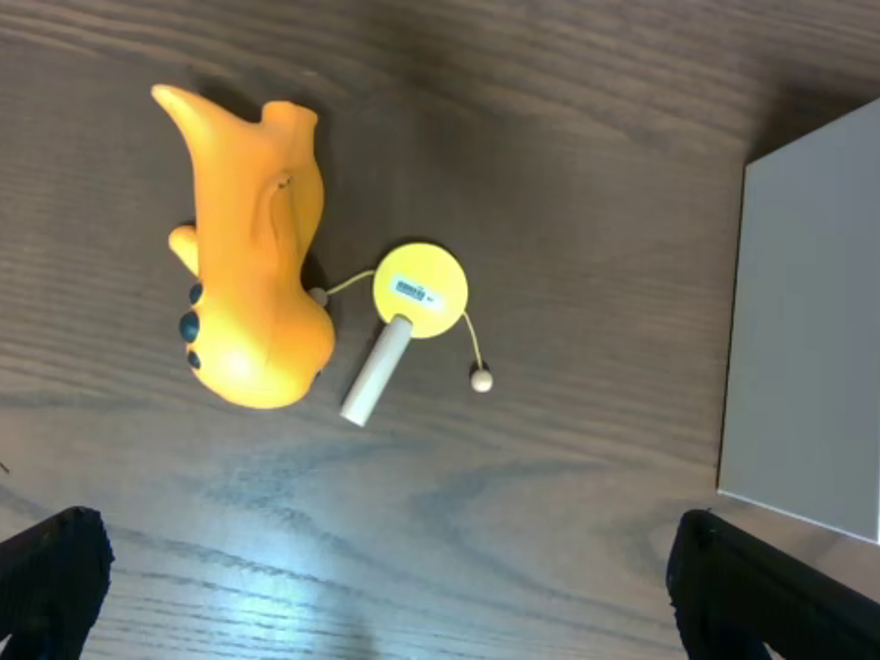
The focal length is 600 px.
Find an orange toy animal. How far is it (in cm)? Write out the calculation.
Pixel: (255, 327)
Endpoints: (235, 116), (263, 408)
Size in pixels = √((263 - 235)² + (408 - 116)²) = 293 px
True size ≈ 13.1 cm
Distance = focal length × true size / size in pixels = 600 × 13.1 / 293 = 26.8 cm
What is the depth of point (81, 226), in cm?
31.4
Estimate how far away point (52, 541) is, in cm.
8.3
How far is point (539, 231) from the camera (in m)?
0.329
